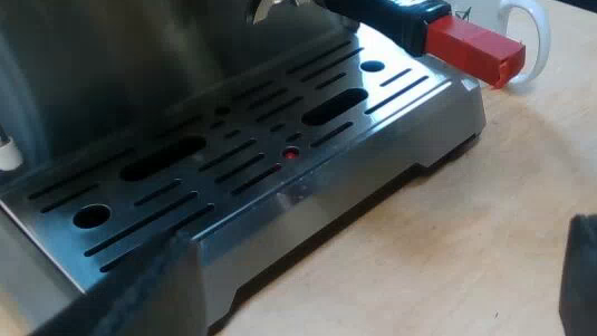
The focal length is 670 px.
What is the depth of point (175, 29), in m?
0.432
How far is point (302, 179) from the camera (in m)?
0.395
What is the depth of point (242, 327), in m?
0.375
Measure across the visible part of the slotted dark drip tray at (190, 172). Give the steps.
True size: about 27.6 cm
Opposite edges: (42, 248), (423, 64)
Apparent size = sqrt((423 - 42)^2 + (248 - 64)^2) = 423 px
